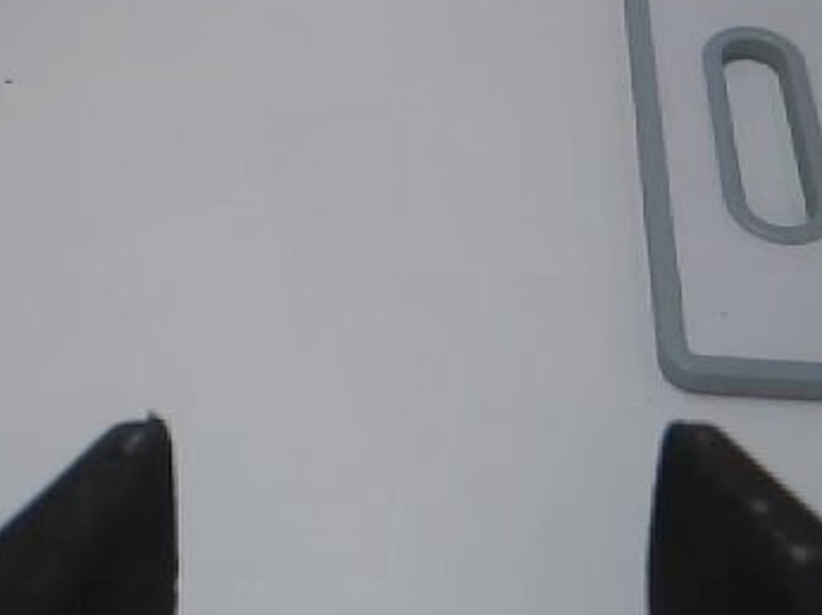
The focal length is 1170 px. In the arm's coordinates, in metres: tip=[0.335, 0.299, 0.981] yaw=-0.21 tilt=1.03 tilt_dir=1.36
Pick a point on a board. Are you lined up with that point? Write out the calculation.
Board: pixel (673, 258)
Spot straight below the gripper: below the image
Gap right in the image ≈ 0.097 m
Gap up in the image ≈ 0.189 m
Image right, in the arm's axes = (cos(yaw), sin(yaw)) = (cos(-0.21), sin(-0.21)) = (0.978, -0.208)
Image up, in the arm's axes = (-sin(yaw), cos(yaw)) = (0.208, 0.978)
Move = gap right * image right + gap up * image up = 0.097 * (0.978, -0.208) + 0.189 * (0.208, 0.978) = (0.134, 0.165) m
Target = tip + move = (0.335, 0.299) + (0.134, 0.165) = (0.469, 0.464) m
Distance to move = sqrt(0.134^2 + 0.165^2) = 0.213 m
Lined up (within 0.02 m)? 0.213 >= 0.02, so no
